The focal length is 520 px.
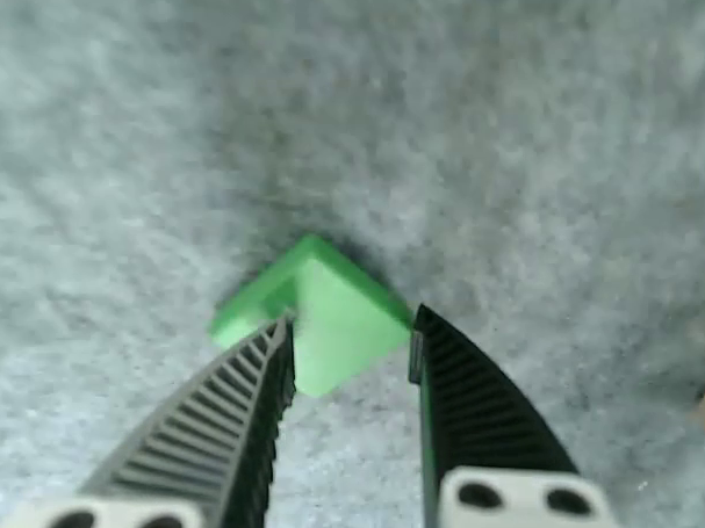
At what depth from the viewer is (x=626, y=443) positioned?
19.1cm

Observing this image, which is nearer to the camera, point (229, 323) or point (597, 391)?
point (229, 323)

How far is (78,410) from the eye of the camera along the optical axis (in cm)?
14.3

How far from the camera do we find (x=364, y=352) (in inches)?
5.05

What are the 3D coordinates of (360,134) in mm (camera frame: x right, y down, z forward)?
(2, -26, 107)

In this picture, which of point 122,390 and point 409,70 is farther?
point 122,390

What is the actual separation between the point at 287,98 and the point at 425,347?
0.189 feet

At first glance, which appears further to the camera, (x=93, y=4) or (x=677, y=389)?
(x=677, y=389)

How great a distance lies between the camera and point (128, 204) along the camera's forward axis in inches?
4.28

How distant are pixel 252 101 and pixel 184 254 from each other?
39mm

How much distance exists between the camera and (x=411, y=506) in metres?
0.20

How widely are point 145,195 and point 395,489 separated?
5.36 inches

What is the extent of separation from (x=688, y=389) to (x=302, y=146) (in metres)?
0.15

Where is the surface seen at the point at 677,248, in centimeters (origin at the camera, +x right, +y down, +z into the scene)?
(8.4, -0.4, 13.6)

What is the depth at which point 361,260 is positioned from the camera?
126mm

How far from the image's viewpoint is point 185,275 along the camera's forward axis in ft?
0.40

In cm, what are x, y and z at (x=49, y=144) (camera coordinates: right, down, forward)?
(-5.7, -2.3, 9.9)

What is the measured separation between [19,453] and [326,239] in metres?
0.11

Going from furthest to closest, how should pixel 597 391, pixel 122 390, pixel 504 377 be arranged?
pixel 597 391, pixel 122 390, pixel 504 377

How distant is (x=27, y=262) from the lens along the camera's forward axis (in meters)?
0.11

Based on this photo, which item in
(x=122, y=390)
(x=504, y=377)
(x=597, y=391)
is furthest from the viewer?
(x=597, y=391)

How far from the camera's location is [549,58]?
0.337 feet

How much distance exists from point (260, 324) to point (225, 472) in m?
0.04
